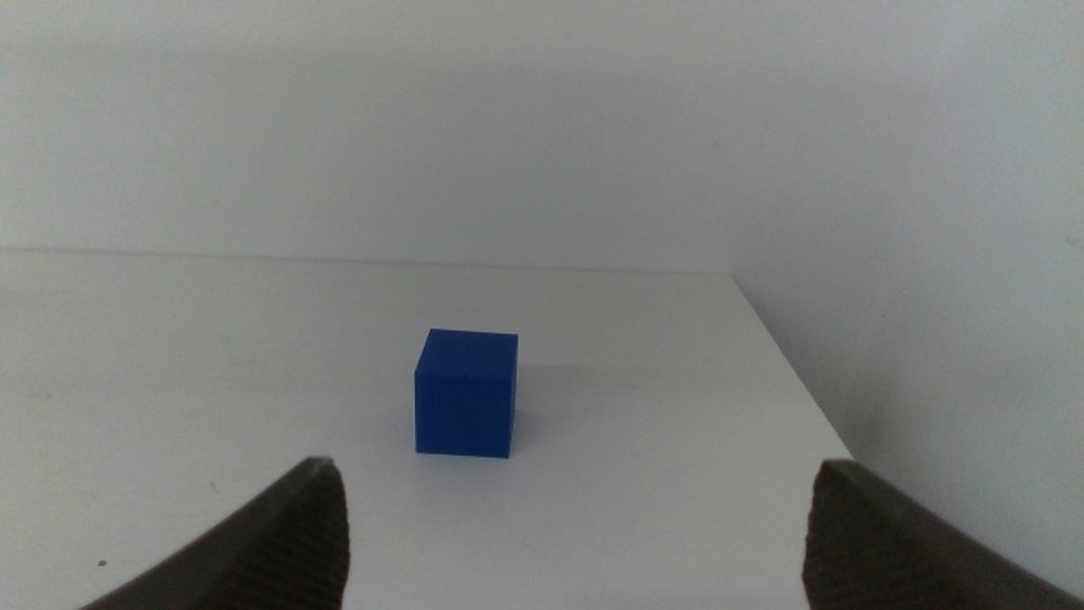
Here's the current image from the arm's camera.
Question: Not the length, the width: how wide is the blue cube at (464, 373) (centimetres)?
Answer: It measures about 5.1 cm.

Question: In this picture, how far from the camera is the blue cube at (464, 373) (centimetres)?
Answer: About 39.5 cm.

